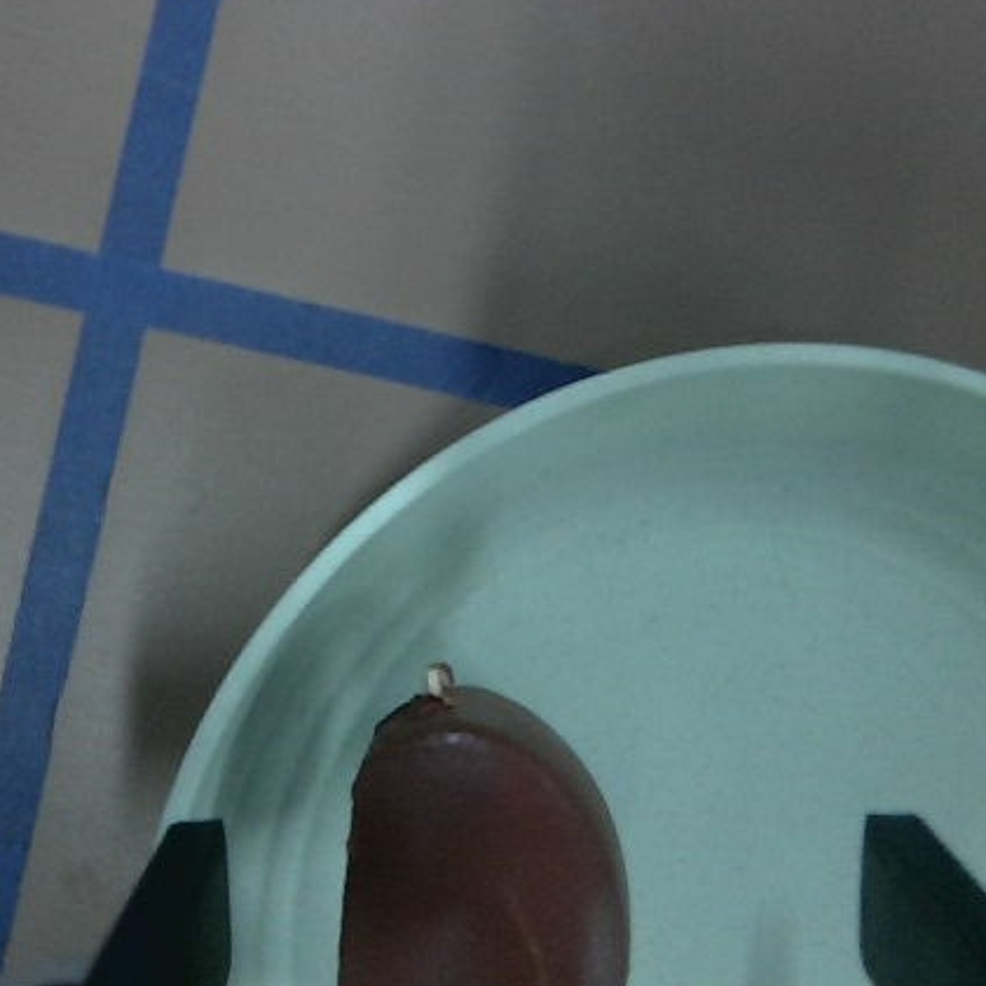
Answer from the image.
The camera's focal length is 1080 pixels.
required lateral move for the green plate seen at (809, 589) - Right
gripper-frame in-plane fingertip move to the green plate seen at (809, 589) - Right by 49 millimetres, then up by 32 millimetres
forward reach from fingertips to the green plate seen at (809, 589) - 29 millimetres
